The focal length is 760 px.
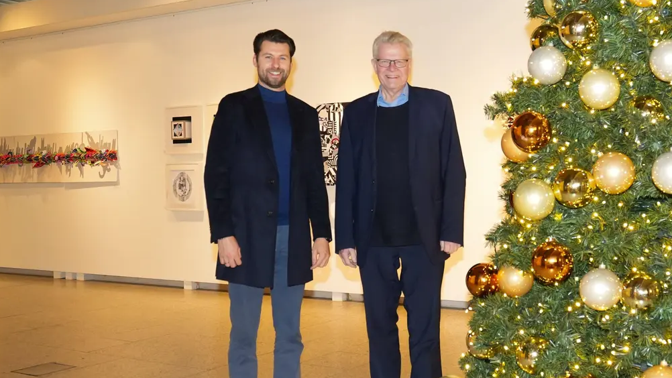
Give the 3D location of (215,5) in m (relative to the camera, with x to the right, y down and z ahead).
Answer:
(-1.41, -2.17, 9.09)

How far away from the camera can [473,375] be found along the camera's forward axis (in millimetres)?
2670

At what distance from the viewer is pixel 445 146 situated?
3.57m

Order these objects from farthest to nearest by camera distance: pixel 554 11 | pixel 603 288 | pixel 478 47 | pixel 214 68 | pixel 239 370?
pixel 214 68 → pixel 478 47 → pixel 239 370 → pixel 554 11 → pixel 603 288

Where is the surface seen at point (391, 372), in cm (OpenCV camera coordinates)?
(27, 90, 366)

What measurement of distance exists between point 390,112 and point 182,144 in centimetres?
616

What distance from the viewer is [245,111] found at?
340 cm

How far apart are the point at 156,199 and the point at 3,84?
3.67 m

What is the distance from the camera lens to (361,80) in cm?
798

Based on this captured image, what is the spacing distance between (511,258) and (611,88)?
0.63m

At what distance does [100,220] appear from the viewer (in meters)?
10.3

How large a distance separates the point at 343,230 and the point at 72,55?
814 centimetres

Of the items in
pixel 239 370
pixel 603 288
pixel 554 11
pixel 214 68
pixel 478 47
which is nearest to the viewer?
pixel 603 288

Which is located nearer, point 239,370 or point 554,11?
point 554,11

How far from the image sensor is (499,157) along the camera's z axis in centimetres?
721

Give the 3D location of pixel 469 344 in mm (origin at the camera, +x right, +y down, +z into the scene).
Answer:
(484, 563, 2691)

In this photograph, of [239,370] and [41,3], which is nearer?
[239,370]

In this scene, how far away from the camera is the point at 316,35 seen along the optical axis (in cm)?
833

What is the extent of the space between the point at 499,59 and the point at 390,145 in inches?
159

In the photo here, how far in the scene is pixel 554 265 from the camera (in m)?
2.24

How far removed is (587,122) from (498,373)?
89 cm

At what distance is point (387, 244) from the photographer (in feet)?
11.5

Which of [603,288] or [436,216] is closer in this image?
[603,288]
